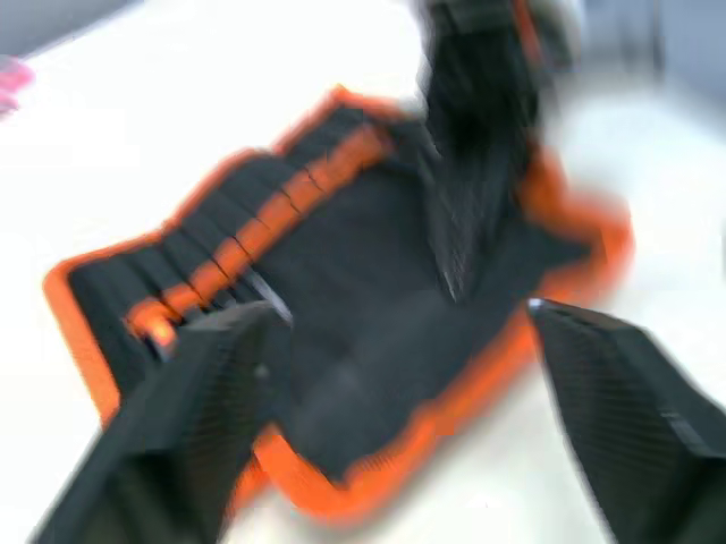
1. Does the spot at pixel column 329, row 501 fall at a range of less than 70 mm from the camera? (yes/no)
no
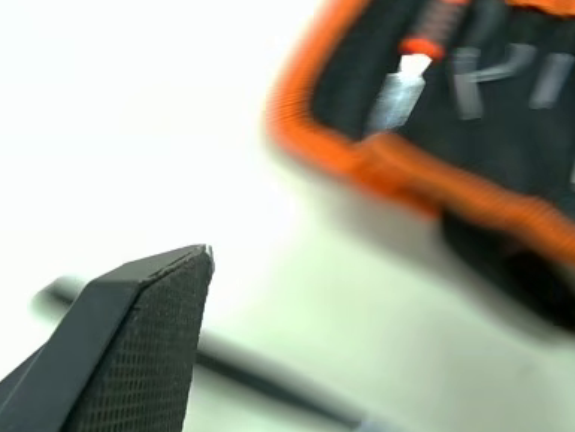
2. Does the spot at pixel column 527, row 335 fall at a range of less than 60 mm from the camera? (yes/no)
no
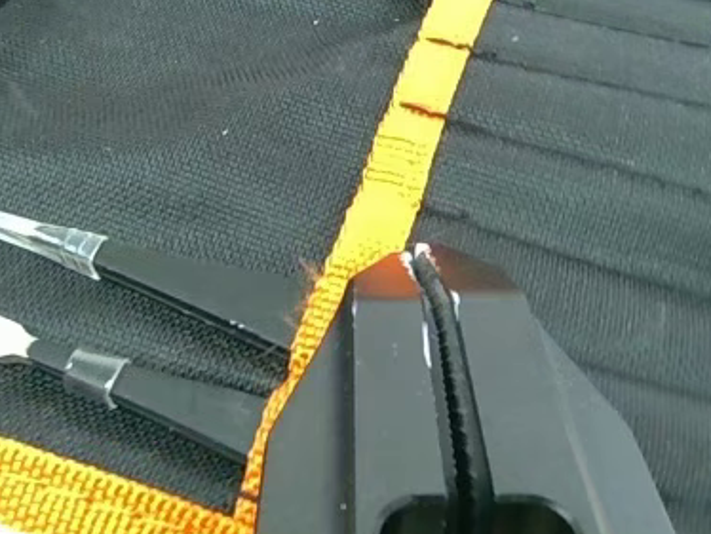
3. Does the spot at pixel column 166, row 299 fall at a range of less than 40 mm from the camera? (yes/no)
no
